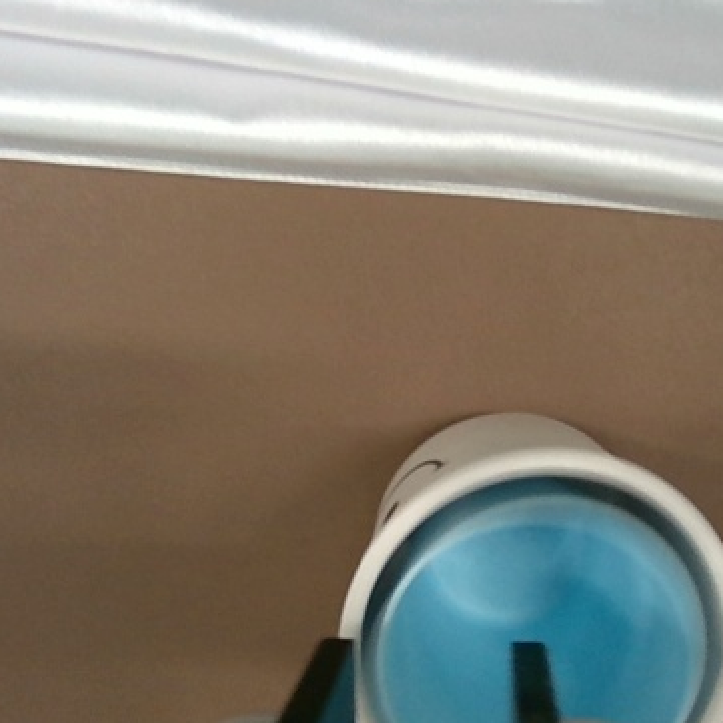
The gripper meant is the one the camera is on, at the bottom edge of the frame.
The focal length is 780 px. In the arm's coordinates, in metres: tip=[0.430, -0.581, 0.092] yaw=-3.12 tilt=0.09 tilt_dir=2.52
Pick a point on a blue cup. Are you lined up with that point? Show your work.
Blue cup: at (532, 608)
Spot straight below the gripper: (430, 680)
Offset right in the image ≈ 0.026 m
Offset up in the image ≈ 0.009 m
Image right, in the arm's axes = (cos(yaw), sin(yaw)) = (cos(-3.12), sin(-3.12)) = (-1.000, -0.022)
Image up, in the arm's axes = (-sin(yaw), cos(yaw)) = (0.022, -1.000)
Move = offset right · image right + offset up · image up = 0.026 · (-1.000, -0.022) + 0.009 · (0.022, -1.000) = (-0.026, -0.010) m
New position = tip + move = (0.430, -0.581) + (-0.026, -0.010) = (0.404, -0.591) m
Length of the move = √((-0.026)² + (-0.010)²) = 0.028 m
Lined up (within 0.02 m)? 0.028 ≥ 0.02, so no
